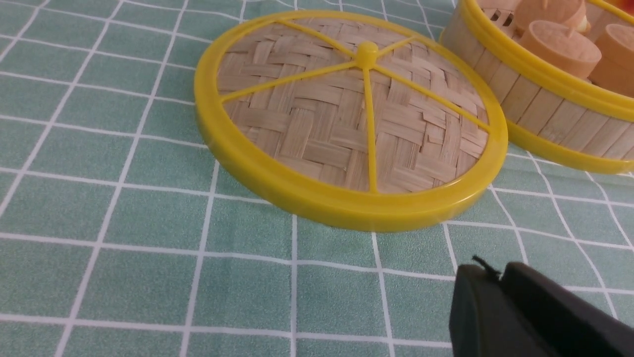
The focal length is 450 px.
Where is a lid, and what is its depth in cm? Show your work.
Pixel: (349, 119)
Edge pixels: (195, 74), (501, 166)
Apparent size = √((501 − 195)² + (166 − 74)²) = 320 px
True size ≈ 20.5 cm
Depth = focal length × true size ÷ apparent size = 450 × 20.5 ÷ 320 = 28.8 cm
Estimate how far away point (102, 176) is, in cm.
23.5
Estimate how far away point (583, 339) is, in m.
0.084
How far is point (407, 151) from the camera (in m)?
0.268
